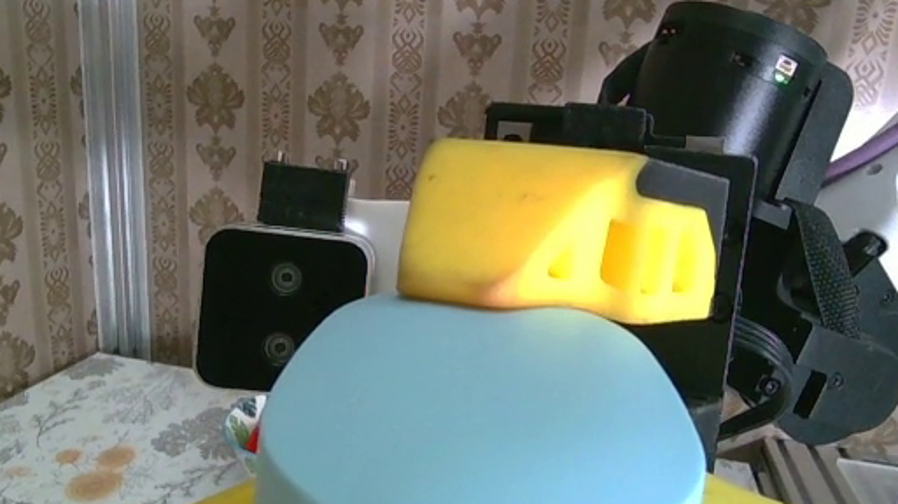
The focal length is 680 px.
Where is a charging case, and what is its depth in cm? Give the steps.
Pixel: (480, 478)
Edge pixels: (258, 480), (702, 480)
Span in the image = 702 − 258 = 444 px
Real span ≈ 3.7 cm
Depth = focal length × real span / span in the image = 680 × 3.7 / 444 = 5.7 cm
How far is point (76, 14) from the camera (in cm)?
70.3
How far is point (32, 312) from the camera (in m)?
0.693
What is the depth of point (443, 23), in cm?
66.9
